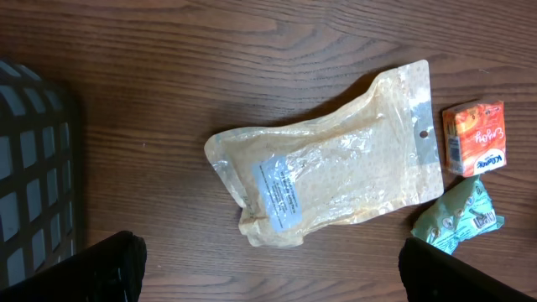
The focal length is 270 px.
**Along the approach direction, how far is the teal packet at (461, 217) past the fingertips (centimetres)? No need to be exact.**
16

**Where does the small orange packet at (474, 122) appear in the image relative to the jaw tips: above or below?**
above

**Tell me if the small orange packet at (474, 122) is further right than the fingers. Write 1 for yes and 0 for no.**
1

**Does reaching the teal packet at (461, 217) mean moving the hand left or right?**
right

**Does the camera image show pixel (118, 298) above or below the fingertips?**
below

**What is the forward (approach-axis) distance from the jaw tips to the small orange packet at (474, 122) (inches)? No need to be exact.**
8

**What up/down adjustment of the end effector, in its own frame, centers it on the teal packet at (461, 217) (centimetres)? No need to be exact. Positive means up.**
-12

